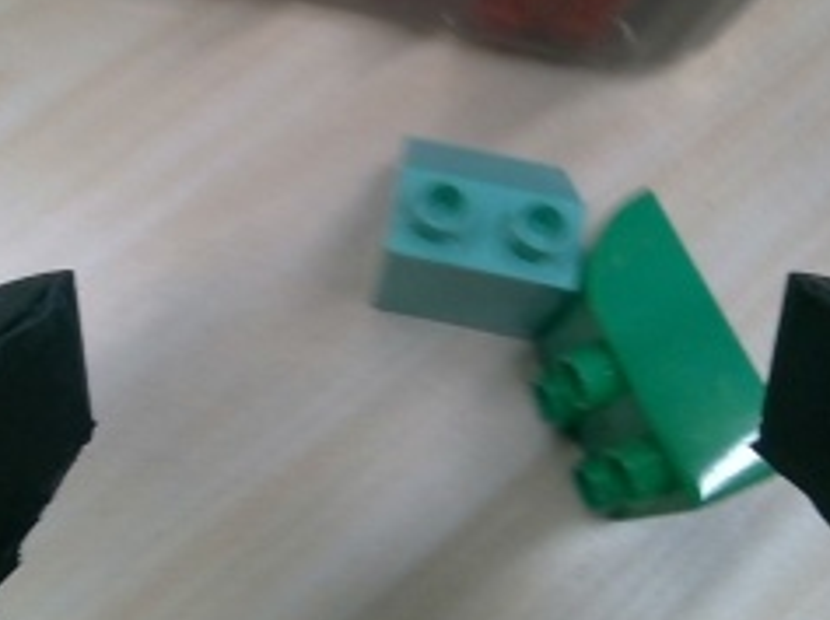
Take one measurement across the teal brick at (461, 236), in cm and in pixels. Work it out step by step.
Physical span ~ 3.2 cm
Edges: (389, 221), (581, 261)
Span in pixels = sqrt((581 - 389)**2 + (261 - 221)**2) = 196 px
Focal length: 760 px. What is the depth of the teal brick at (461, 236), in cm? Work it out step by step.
Depth = focal length * physical span / span in pixels = 760 * 3.2 / 196 = 12.4 cm
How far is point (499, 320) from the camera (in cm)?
14.2
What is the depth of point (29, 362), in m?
0.079
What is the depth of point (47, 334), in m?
0.083
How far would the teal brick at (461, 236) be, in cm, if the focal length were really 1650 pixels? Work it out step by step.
Depth = focal length * physical span / span in pixels = 1650 * 3.2 / 196 = 26.9 cm
